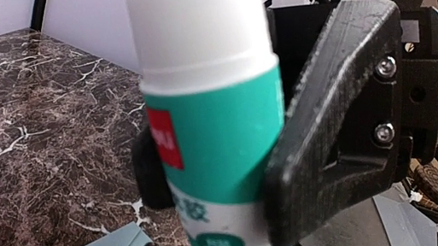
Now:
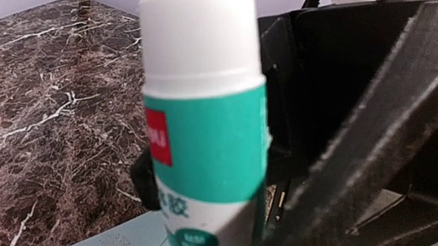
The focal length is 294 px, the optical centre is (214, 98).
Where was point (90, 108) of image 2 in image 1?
[41, 143]
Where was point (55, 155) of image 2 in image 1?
[10, 187]
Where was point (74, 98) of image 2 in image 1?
[26, 133]
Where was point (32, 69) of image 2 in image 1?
out of view
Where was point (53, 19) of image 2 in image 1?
[5, 52]
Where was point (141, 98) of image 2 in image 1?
[88, 132]
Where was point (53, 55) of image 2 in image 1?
[5, 90]
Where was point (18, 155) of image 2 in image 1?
out of view
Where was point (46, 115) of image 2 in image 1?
[1, 149]
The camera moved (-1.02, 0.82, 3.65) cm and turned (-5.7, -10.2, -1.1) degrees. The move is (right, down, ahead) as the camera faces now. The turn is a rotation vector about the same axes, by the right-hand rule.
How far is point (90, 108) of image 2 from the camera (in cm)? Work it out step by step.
Same point in image 1: (41, 143)
Lens distortion: too large to triangulate
Depth ≈ 42.0 cm
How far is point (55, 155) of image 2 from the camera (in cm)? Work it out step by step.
Same point in image 1: (10, 187)
Lens distortion: too large to triangulate
Depth ≈ 33.0 cm
